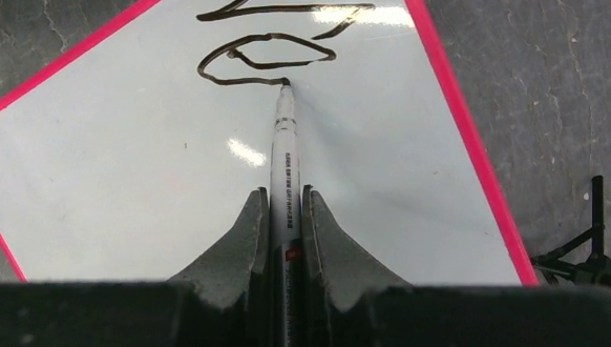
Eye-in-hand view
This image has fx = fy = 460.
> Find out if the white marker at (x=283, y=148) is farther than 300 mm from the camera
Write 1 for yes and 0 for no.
0
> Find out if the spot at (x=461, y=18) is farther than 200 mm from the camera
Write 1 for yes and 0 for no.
1
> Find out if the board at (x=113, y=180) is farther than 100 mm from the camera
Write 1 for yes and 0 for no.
1
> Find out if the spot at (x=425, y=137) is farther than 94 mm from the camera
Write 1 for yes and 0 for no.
1
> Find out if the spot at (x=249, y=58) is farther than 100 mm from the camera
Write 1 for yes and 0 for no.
1
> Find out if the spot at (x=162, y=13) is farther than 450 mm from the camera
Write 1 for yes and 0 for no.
0
